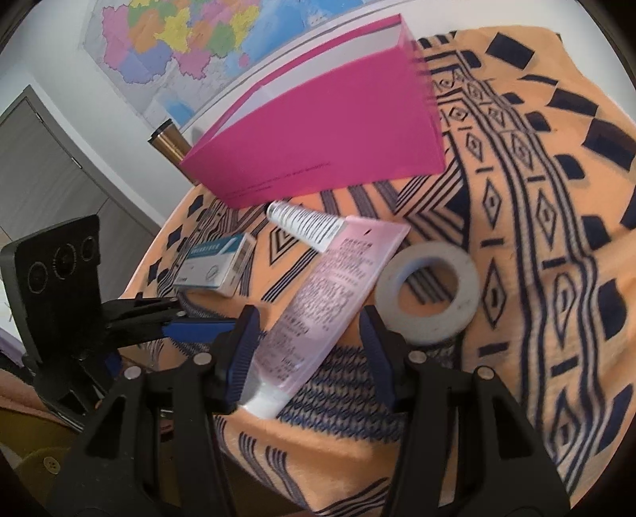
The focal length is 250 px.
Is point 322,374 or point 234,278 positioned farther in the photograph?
point 234,278

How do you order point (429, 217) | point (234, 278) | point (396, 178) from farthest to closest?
point (234, 278)
point (396, 178)
point (429, 217)

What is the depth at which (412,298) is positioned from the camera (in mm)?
128

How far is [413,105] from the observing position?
0.426 ft

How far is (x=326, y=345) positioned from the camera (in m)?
0.12

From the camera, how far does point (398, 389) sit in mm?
66

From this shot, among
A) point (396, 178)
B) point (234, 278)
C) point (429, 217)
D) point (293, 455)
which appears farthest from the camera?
point (234, 278)

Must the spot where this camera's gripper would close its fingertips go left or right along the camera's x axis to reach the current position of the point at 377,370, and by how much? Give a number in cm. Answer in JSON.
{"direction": "right", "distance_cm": 2.5}

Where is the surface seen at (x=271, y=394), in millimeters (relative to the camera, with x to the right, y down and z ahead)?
(-20, 76, 112)

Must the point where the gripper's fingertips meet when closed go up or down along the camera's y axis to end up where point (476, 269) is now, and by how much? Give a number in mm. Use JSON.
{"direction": "up", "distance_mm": 26}

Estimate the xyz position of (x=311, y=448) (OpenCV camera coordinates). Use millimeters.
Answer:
(1, 106, 100)

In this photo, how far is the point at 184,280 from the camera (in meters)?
0.26

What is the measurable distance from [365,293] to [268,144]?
0.16 m

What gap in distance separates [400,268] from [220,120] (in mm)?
344

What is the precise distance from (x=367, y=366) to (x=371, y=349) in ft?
0.10

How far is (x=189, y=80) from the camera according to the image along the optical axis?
46.2 cm

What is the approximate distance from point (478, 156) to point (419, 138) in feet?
0.19

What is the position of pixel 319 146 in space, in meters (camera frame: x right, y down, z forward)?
(0.009, -0.086, 0.192)

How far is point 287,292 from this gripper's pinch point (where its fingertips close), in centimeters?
6.1

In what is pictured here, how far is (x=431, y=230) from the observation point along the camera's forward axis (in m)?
0.15

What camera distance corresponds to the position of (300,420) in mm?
115

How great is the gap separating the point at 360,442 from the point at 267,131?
230mm

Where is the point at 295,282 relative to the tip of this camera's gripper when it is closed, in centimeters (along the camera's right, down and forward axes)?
(-1.1, -1.1, 5.9)

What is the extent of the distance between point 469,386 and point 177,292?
0.33m

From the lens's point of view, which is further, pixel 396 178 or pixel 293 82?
pixel 293 82

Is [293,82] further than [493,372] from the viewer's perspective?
Yes

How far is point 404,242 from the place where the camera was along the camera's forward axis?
0.15 metres
